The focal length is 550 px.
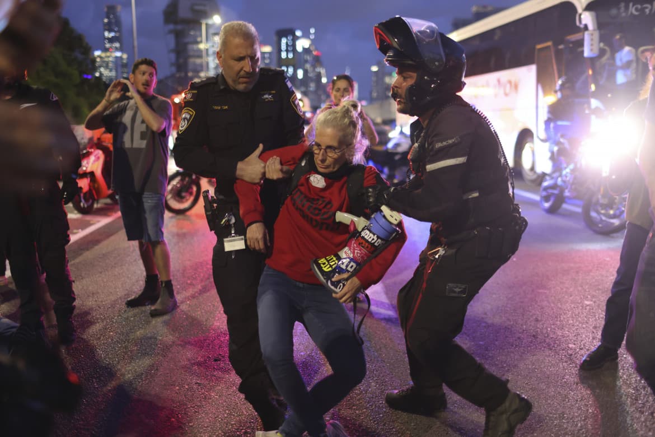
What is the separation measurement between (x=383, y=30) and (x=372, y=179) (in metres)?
0.73

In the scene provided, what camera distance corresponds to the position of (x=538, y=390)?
346 cm

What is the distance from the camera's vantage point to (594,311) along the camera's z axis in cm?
486

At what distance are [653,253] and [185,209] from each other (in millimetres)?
8504

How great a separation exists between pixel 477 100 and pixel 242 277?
1647cm

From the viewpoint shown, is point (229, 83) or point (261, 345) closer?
point (261, 345)

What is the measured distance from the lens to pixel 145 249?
4.96 metres

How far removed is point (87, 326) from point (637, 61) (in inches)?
411

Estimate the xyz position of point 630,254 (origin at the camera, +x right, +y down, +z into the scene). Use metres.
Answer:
(1.93, 0.23, 3.51)

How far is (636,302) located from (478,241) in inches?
27.0

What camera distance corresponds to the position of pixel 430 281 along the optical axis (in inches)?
104

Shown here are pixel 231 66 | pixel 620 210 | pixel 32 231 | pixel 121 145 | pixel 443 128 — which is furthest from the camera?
pixel 620 210

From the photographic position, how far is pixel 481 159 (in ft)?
8.34

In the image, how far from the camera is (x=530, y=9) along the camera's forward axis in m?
13.8

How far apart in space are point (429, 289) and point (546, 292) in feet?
10.8

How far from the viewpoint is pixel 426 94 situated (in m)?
2.62

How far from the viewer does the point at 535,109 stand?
13.8 metres

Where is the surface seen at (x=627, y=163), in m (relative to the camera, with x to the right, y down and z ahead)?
(2.10, -0.38, 3.86)

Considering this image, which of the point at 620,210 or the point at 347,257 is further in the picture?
the point at 620,210

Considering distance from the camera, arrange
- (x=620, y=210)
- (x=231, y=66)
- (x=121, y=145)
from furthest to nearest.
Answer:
(x=620, y=210)
(x=121, y=145)
(x=231, y=66)

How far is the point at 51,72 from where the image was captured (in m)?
27.1

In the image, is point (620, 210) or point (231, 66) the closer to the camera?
point (231, 66)

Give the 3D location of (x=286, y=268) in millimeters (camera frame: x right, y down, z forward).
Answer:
(-208, 250, 2775)
